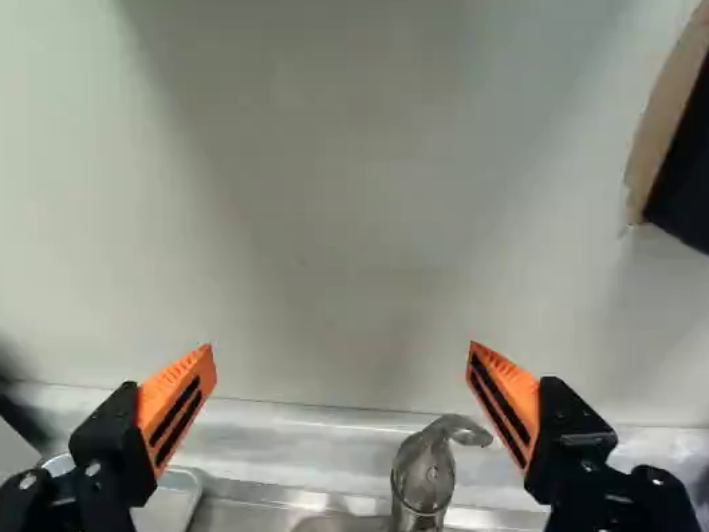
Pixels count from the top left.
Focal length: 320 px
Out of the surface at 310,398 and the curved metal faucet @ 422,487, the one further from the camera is the surface at 310,398.
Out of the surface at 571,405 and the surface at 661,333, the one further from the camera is the surface at 661,333.
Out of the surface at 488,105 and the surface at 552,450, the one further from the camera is the surface at 488,105.
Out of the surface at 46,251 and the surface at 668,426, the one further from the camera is the surface at 668,426.
